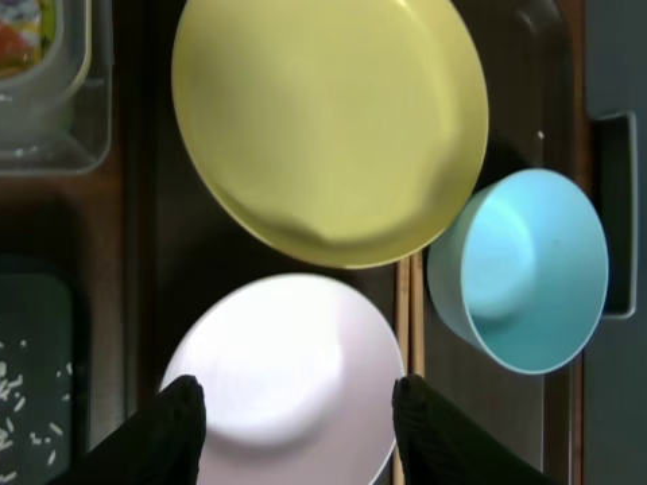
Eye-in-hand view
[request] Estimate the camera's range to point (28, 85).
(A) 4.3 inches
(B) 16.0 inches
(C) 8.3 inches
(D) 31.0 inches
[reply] A
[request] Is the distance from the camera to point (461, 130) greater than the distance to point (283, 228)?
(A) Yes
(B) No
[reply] A
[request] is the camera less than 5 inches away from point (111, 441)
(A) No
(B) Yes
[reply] B
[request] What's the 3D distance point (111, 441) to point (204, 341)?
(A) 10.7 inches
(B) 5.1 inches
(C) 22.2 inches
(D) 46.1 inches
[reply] B
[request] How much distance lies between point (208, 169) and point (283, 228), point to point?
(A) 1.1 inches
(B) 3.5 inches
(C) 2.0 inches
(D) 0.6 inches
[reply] C
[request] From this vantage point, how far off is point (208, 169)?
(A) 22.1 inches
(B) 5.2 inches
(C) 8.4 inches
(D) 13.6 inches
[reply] C
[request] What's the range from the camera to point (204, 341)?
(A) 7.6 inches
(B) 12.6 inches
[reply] A
